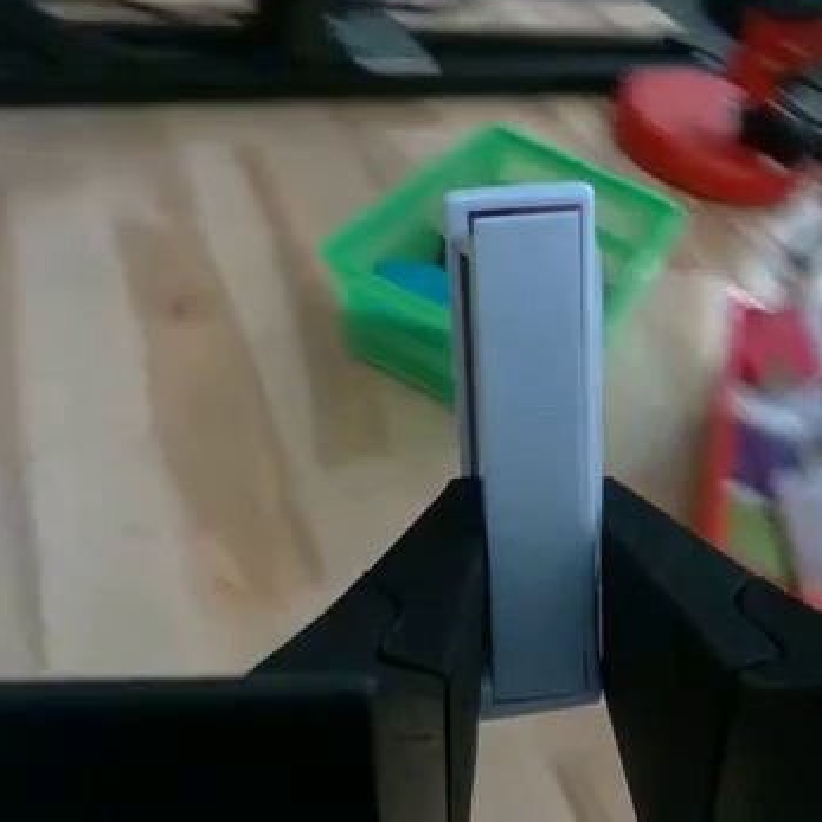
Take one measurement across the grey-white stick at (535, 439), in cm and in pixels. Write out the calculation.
Physical size ≈ 6.2 cm
Opposite edges: (518, 186), (553, 706)
Size in the image = sqrt((553 - 518)^2 + (706 - 186)^2) = 521 px
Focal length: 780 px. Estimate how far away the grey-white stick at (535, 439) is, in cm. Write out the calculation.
Distance = focal length * physical size / size in the image = 780 * 6.2 / 521 = 9.3 cm
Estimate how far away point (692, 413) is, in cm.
36.1
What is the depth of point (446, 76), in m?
0.52
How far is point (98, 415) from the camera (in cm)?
29.3
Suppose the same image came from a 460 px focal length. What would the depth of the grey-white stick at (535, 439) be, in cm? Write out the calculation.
Distance = focal length * physical size / size in the image = 460 * 6.2 / 521 = 5.5 cm
